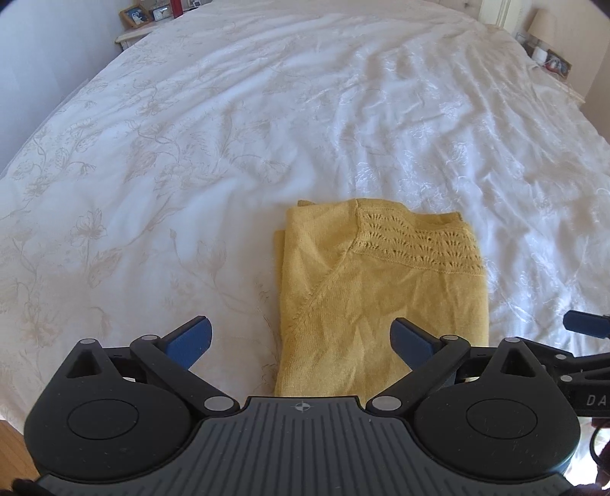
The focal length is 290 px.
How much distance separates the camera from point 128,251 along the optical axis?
296 mm

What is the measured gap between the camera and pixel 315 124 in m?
0.403

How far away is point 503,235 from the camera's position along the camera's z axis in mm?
313

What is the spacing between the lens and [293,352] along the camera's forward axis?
8.60 inches

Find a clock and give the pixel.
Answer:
[162, 13]

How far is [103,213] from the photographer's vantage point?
12.60 inches

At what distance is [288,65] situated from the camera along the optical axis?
504 mm

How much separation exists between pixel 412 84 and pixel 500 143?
8.38 inches

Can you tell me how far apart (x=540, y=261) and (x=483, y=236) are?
0.345 ft

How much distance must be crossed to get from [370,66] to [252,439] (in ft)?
2.215

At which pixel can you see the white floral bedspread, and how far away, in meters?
(228, 152), 0.374 meters

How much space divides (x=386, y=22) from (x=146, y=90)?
32.19 inches

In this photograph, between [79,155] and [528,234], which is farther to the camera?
[79,155]

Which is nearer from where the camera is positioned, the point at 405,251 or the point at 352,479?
the point at 352,479

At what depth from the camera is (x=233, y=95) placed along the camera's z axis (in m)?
0.441

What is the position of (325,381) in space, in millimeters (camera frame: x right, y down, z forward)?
(20, 104, 218)

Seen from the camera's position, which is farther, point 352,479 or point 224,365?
point 224,365

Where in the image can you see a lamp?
(543,25)

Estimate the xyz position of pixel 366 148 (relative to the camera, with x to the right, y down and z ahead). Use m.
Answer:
(0.093, -0.153, 0.379)

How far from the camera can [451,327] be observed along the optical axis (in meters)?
0.231
